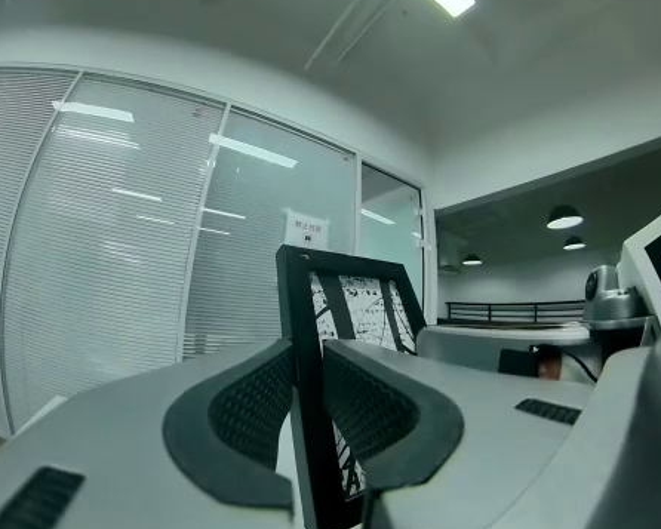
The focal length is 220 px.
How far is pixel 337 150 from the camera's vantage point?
163.9 cm

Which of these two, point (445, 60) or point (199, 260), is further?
point (445, 60)

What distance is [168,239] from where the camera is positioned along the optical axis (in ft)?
3.233

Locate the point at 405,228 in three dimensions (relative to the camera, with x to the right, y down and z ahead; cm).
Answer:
(73.0, -33.4, 212.1)

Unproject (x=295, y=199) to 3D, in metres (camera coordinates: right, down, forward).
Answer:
(-0.227, -0.432, 1.419)

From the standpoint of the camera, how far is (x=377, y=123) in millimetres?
1929

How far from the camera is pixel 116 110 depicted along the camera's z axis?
76.2 cm

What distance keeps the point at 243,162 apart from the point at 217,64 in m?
0.843

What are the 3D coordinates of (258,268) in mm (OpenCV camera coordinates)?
(-418, 31, 1267)

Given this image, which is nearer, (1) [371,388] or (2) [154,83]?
(1) [371,388]

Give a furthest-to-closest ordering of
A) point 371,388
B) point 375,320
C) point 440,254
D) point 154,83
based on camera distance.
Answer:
point 440,254 > point 154,83 > point 375,320 > point 371,388

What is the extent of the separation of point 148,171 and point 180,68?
2.661ft

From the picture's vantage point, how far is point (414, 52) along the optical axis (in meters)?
1.640

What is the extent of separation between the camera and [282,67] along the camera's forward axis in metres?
1.379

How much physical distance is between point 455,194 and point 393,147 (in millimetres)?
803

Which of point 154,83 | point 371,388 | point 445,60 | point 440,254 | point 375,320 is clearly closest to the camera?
point 371,388

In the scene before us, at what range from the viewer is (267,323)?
128.5 centimetres

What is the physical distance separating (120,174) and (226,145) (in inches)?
25.27

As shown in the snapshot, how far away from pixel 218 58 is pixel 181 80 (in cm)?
37.3

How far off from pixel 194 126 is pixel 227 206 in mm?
564

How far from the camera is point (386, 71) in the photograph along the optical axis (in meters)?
1.894

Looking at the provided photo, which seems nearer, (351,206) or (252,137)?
(252,137)

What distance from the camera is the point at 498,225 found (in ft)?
17.016
